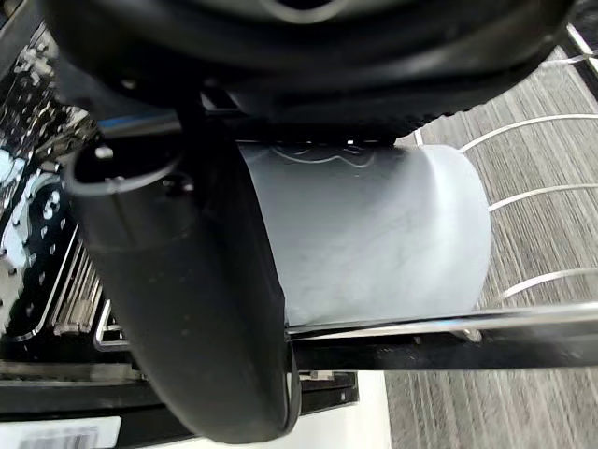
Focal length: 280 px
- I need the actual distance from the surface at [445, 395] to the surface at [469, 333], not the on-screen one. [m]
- 0.508 meters
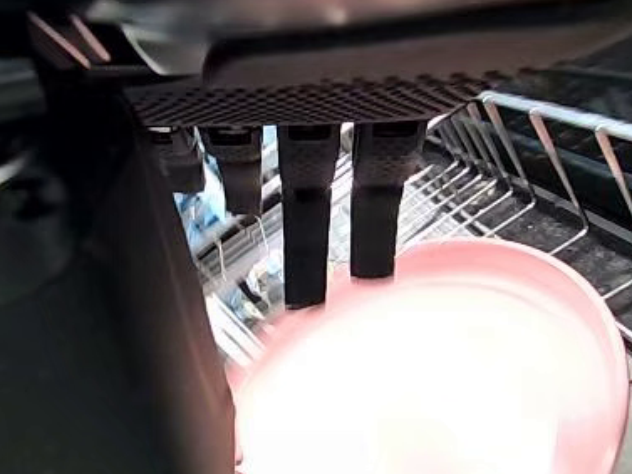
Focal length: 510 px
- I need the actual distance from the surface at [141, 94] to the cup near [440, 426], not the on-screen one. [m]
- 0.200 meters
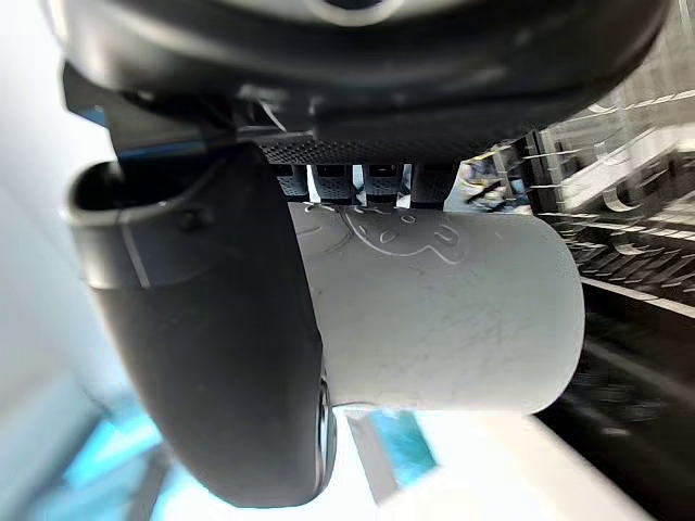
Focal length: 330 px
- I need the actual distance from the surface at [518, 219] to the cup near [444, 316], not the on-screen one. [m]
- 0.046 meters
